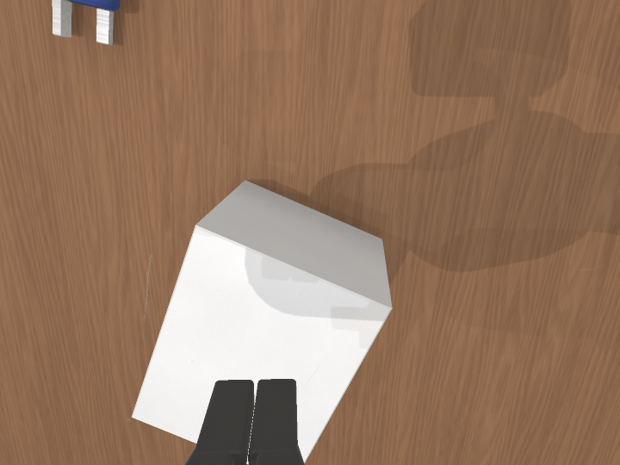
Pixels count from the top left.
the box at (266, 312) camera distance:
179 mm
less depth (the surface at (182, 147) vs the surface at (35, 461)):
the surface at (182, 147)
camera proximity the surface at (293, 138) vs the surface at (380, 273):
the surface at (380, 273)
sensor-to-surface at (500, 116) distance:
220 mm
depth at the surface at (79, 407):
318 mm
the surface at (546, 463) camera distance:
290 mm
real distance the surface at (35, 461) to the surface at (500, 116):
417 mm
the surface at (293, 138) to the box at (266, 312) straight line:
101 mm
